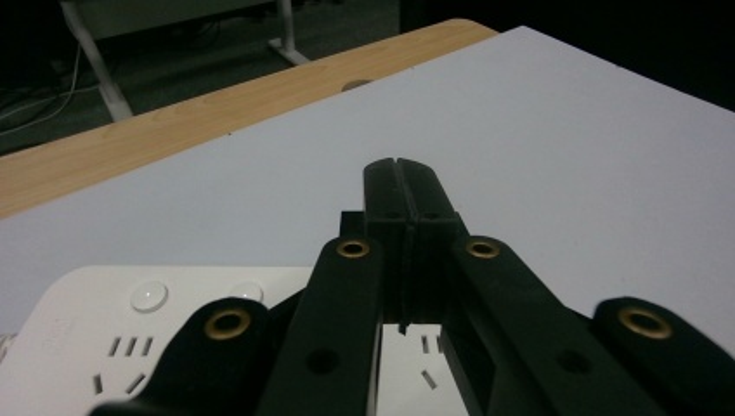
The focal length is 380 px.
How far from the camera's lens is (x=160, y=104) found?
5.107 ft

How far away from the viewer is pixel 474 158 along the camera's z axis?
0.973 feet

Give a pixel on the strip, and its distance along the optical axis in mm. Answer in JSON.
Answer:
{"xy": [130, 319], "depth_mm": 158}

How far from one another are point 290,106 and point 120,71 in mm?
1800

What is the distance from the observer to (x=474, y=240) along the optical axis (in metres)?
0.080

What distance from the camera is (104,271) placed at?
0.568 feet

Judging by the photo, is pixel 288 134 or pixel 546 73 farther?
pixel 546 73

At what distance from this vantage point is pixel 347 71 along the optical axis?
0.417 metres

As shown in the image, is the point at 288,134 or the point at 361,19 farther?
the point at 361,19

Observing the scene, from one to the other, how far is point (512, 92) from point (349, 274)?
357 millimetres

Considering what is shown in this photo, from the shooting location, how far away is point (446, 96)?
1.175ft

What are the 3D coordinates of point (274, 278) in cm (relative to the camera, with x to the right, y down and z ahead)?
(-4.3, 3.3, 17.6)

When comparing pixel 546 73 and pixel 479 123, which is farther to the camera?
pixel 546 73

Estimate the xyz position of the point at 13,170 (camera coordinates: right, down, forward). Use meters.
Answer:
(-0.269, -0.029, 0.284)

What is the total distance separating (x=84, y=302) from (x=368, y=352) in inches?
6.54

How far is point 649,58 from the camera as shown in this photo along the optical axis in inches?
26.52

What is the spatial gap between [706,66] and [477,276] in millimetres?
794

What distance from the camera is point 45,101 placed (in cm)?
154.3
